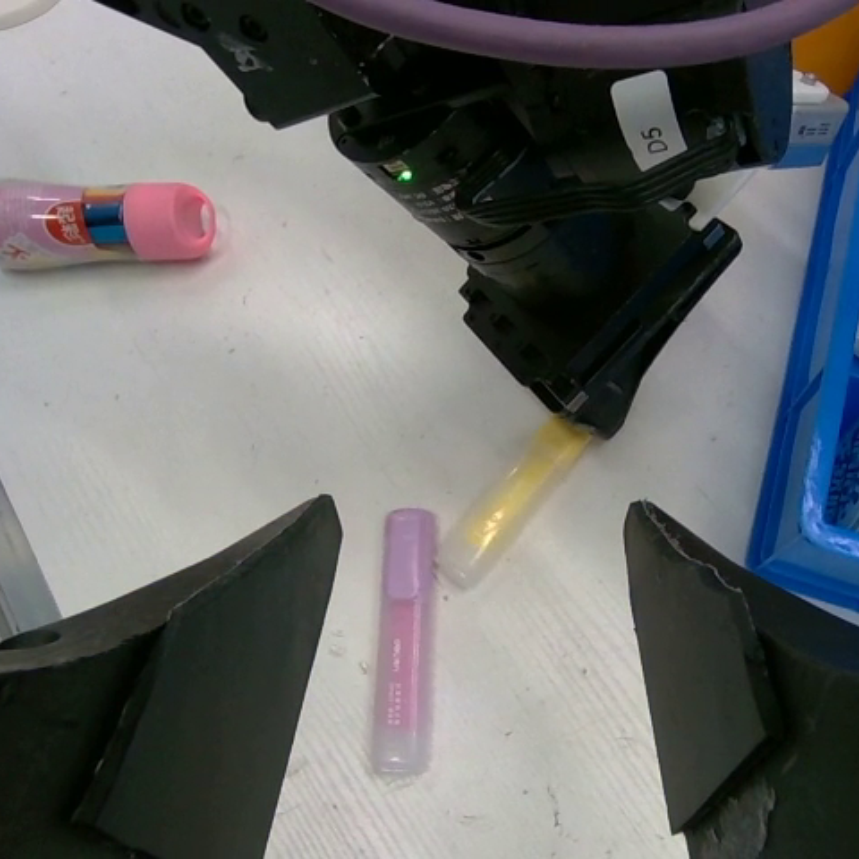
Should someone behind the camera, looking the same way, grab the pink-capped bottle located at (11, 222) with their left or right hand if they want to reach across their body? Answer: right
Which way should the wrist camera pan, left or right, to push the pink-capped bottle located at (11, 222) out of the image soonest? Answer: right
